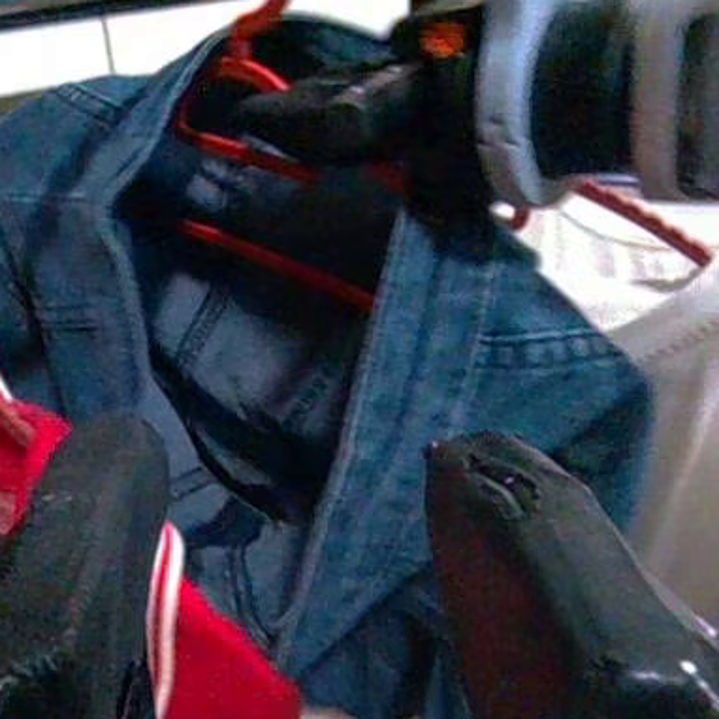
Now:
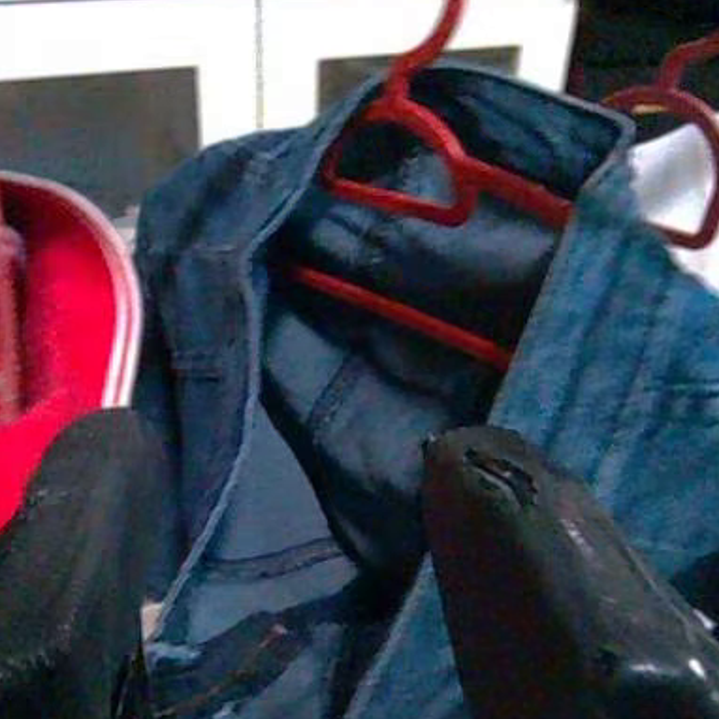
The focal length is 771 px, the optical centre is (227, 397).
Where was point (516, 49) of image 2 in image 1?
hidden
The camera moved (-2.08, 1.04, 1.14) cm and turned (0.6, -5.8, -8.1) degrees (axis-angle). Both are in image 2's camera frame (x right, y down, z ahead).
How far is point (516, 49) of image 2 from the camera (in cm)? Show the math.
In image 1: hidden, so can't triangulate
Depth ≈ 82.6 cm
